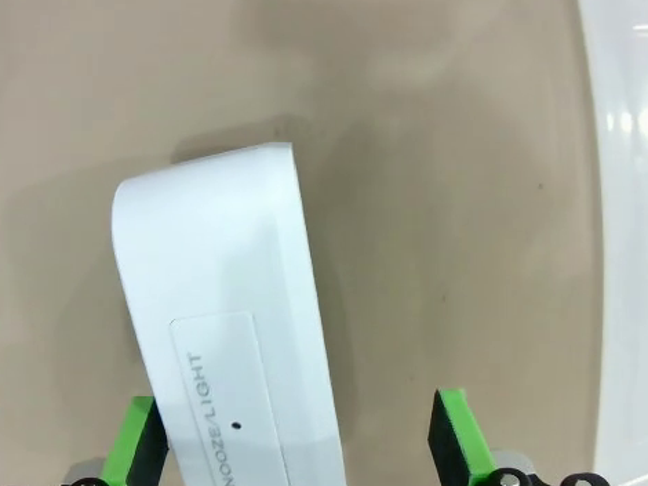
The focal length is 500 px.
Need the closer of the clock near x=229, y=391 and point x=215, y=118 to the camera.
The nearer one is the clock near x=229, y=391.
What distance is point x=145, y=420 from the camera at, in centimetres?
Estimated at 12.2 centimetres.
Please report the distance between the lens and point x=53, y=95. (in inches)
About 6.5 inches from the camera.
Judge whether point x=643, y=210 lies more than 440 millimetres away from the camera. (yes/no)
no
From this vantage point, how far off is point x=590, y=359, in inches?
Around 8.5 inches.
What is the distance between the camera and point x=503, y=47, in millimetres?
Close to 179 millimetres.
